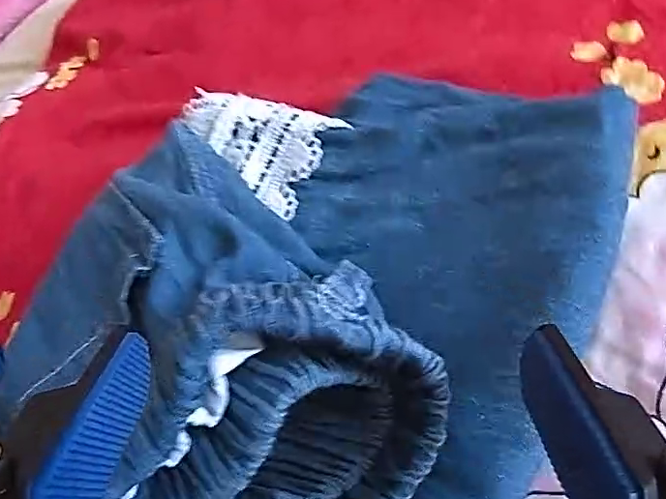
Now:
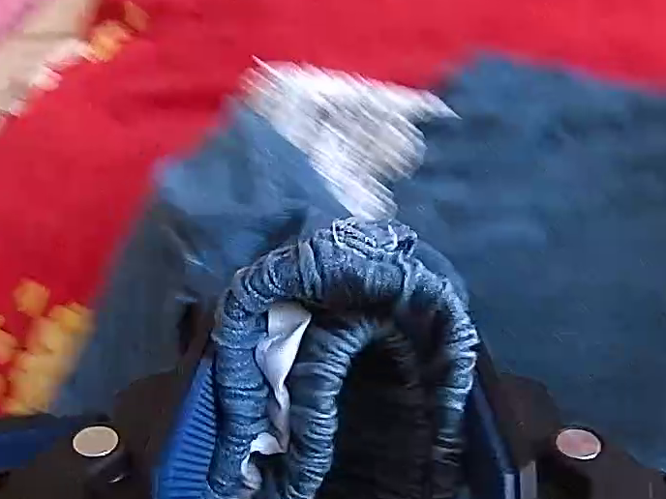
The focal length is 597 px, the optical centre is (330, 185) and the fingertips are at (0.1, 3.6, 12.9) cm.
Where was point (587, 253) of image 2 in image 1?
[455, 239]
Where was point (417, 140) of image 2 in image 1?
[321, 152]
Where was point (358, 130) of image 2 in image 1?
[275, 145]
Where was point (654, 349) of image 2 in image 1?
[507, 316]
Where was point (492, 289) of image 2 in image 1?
[377, 269]
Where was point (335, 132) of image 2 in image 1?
[257, 147]
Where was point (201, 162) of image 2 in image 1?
[146, 175]
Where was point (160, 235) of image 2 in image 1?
[109, 243]
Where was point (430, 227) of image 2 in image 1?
[329, 223]
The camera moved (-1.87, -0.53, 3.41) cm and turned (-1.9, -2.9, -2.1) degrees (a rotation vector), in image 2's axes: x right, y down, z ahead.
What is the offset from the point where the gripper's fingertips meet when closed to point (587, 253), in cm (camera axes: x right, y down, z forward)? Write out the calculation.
In image 1: (455, 239)
Lens distortion: too large to triangulate
Depth by eye ≈ 13.6 cm
Right of the camera ≈ 6.3 cm
Down from the camera ≈ 1.7 cm
From the fingertips = (right, down, depth) - fingertips = (6.3, 1.7, 13.6) - (0.1, 3.6, 12.9) = (6.2, -1.9, 0.7) cm
Would the fingertips close on that exact spot? no
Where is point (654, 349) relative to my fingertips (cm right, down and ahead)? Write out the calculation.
In image 1: (507, 316)
Lens distortion: too large to triangulate
Depth by eye ≈ 11.4 cm
Right of the camera ≈ 7.2 cm
Down from the camera ≈ 3.6 cm
From the fingertips = (right, down, depth) - fingertips = (7.2, 3.6, 11.4) - (0.1, 3.6, 12.9) = (7.1, 0.0, -1.5) cm
Would the fingertips close on that exact spot? no
